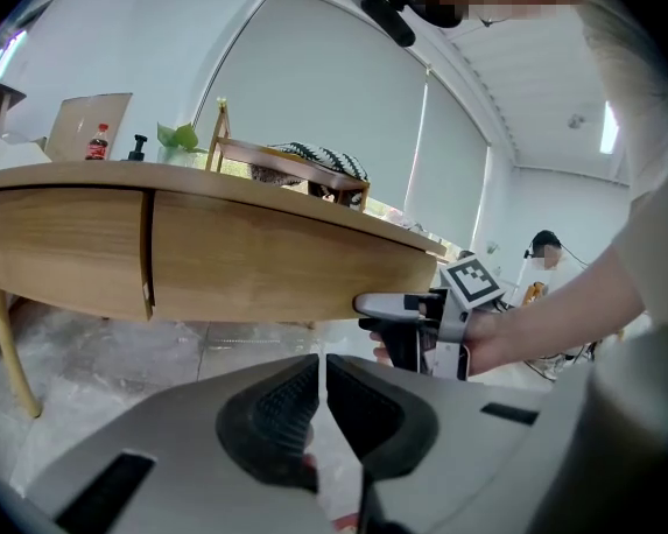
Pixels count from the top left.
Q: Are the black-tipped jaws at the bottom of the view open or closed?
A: Nearly closed
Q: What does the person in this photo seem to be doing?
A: They seem to be using hand-held grippers near a wooden table, perhaps to record a demonstration.
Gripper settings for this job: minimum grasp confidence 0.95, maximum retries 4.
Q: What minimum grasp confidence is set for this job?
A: The minimum grasp confidence is set to 0.95.
Q: Report the depth value at the spot at pixel x=289, y=164. (in inches) Roughly is fine.
A: 25 inches
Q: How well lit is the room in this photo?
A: Brightly lit
